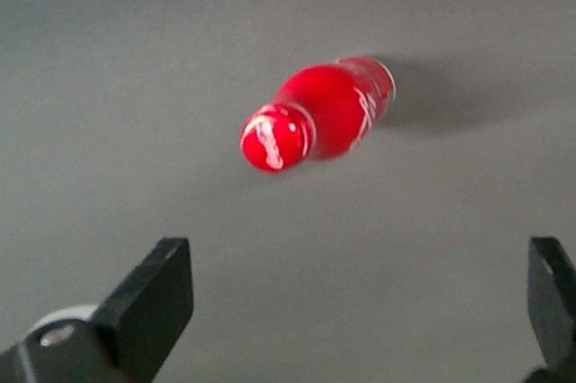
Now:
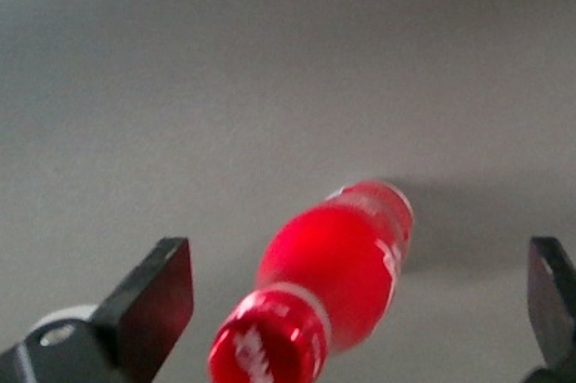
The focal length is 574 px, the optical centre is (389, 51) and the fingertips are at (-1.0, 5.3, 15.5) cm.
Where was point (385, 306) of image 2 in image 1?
[359, 131]
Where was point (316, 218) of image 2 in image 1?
[313, 72]
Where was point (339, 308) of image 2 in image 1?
[324, 125]
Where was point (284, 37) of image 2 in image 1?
out of view
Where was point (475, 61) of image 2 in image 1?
out of view
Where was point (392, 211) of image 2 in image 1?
[374, 75]
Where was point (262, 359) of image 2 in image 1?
[272, 139]
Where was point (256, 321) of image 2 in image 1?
[269, 118]
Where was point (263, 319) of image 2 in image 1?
[273, 117]
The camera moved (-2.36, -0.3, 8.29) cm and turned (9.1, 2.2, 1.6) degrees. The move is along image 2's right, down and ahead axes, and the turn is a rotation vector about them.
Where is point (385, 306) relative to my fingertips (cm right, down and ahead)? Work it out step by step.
In image 1: (359, 131)
Lens distortion: small
Without the rotation = (359, 131) rotated by (-9.1, -2.2, -1.6) degrees = (339, 228)
Parallax in y = 228 - 306 = -78 px
Pixels from centre = 228 - 51 = 177 px
Depth = (focal length × move down - pixels from centre × move ahead) / parallax = (574 × (-0.3) - 177 × 8.29) / (-78) = (-172.2 - 1467.33) / (-78) = -1639.53 / (-78) = 21.0 cm
Right of the camera = (x - centre x) × depth / focal length = (385 - 389) × 21.0 / 574 = -0.1 cm
Down from the camera = (y - centre y) × depth / focal length = (306 - 51) × 21.0 / 574 = 9.3 cm
From the fingertips = (right, down, depth) - fingertips = (-0.1, 9.3, 21.0) - (-1.0, 5.3, 15.5) = (0.9, 4.0, 5.5) cm
Between the fingers? no
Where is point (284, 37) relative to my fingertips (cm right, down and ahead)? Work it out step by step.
In image 1: out of view, so can't triangulate
Estimated depth ≈ 33.5 cm
Right of the camera = (x - centre x) × depth / focal length = (284 - 389) × 33.5 / 574 = -6.1 cm
Down from the camera = (y - centre y) × depth / focal length = (37 - 51) × 33.5 / 574 = -0.8 cm
From the fingertips = (right, down, depth) - fingertips = (-6.1, -0.8, 33.5) - (-1.0, 5.3, 15.5) = (-5.1, -6.1, 18.0) cm
Between the fingers? no
